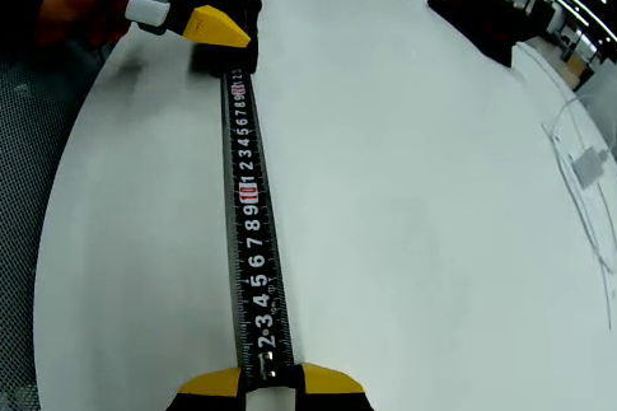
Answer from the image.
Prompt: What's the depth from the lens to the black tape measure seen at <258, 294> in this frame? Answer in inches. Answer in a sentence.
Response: The black tape measure seen at <258, 294> appears at a camera distance of 4.7 inches.

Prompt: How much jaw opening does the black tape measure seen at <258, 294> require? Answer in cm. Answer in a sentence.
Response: The span of the black tape measure seen at <258, 294> from edge to edge is 2.3 centimetres.

